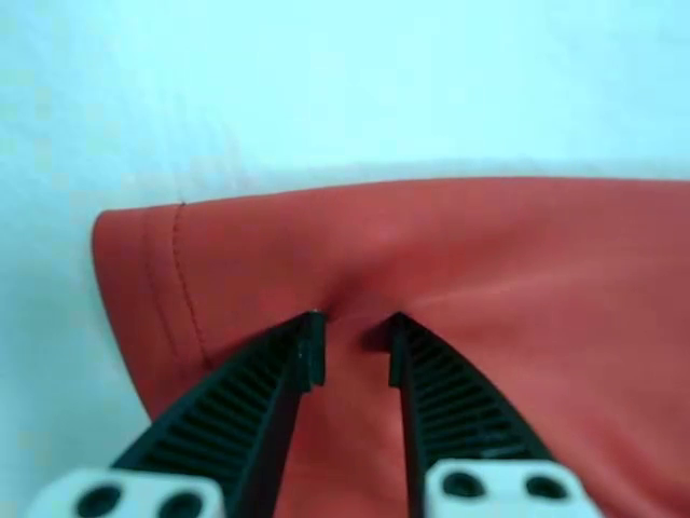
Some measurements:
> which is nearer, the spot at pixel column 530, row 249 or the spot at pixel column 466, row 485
spot at pixel column 466, row 485
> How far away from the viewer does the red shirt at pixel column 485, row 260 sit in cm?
14.3
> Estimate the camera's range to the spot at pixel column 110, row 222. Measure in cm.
13.0
